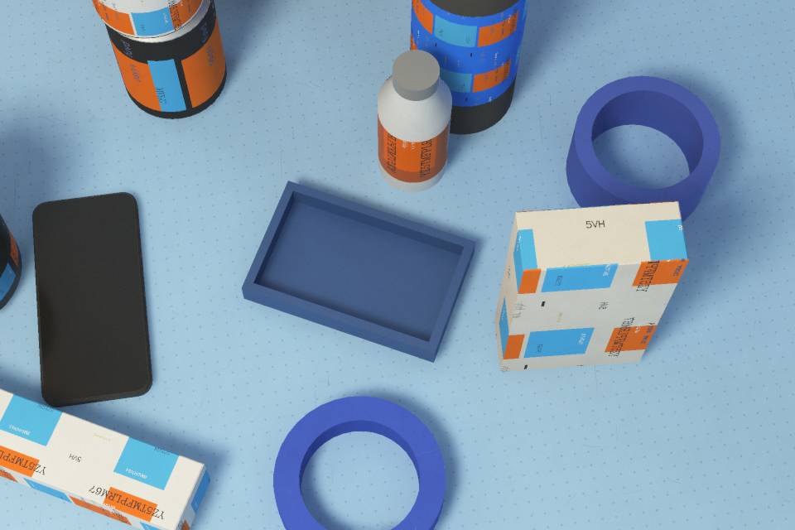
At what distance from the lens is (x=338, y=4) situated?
1062 mm

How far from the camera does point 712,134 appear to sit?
0.966m

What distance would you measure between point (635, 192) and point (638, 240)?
154 mm

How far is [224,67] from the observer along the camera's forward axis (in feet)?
3.344

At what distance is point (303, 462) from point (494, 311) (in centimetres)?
16.8

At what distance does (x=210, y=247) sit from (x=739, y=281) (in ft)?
1.196

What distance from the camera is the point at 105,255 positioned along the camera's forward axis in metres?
0.969

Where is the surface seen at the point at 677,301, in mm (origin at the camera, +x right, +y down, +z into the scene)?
(191, 25, 968)

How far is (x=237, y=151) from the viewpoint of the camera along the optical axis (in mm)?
1012

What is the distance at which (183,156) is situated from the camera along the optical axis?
1.010m

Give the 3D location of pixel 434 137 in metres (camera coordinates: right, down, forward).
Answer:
(0.024, -0.084, 0.934)

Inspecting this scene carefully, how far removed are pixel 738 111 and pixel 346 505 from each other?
15.85 inches

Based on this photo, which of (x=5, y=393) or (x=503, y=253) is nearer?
(x=5, y=393)

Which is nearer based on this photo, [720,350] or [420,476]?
[420,476]

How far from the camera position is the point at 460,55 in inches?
36.34

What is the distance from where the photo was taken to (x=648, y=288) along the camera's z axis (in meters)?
0.830

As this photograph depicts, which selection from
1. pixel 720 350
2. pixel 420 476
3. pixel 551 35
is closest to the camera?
pixel 420 476
